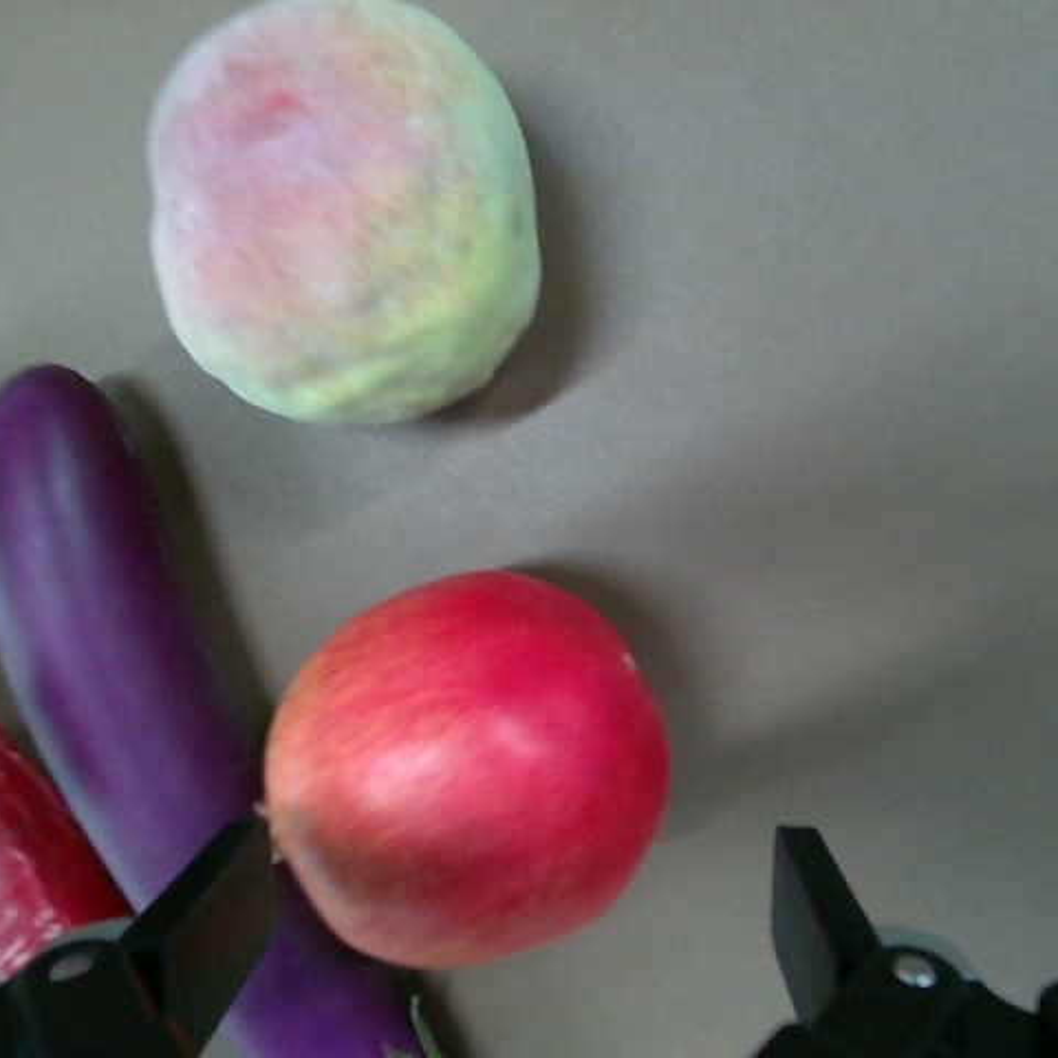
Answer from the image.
| width across the red fruit at (466, 765) (inches) | 3.0 |
| the red fruit at (466, 765) distance to camera (inches) | 5.9 |
